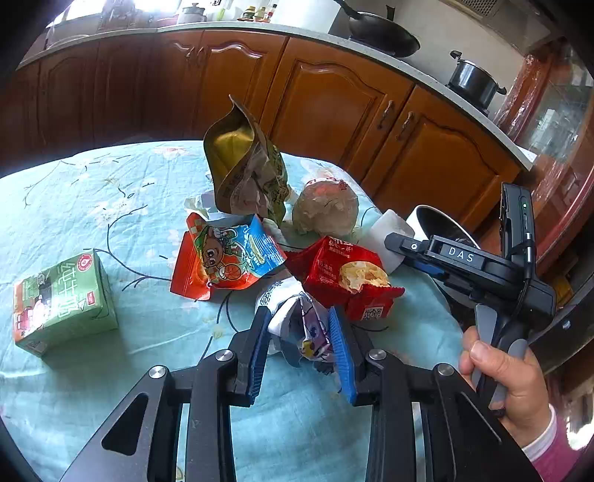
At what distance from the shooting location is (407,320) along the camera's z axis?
210 mm

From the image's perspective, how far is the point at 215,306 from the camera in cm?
16.1

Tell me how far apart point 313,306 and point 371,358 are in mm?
48

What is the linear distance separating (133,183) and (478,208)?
913mm

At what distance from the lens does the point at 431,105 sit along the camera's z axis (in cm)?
50.8

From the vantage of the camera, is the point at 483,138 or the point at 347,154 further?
the point at 347,154

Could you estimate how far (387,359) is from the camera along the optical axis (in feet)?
0.245

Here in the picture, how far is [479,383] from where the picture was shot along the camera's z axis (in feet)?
0.405

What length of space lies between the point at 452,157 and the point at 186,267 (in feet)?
2.524

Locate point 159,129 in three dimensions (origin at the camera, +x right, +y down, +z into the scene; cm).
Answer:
(-81.9, -71.1, 99.3)

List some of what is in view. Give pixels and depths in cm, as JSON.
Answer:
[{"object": "red snack bag", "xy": [345, 274], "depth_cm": 15.7}, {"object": "small crumpled wrapper", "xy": [297, 319], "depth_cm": 11.7}]

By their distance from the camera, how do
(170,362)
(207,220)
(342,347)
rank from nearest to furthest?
(342,347) < (170,362) < (207,220)

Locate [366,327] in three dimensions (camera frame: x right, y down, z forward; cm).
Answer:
(5.7, 6.5, 19.1)

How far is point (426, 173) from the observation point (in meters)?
0.649

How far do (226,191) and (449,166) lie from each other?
0.737 m

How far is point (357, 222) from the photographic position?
0.291 m

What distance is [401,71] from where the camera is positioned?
479mm

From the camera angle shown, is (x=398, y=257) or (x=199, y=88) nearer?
(x=398, y=257)
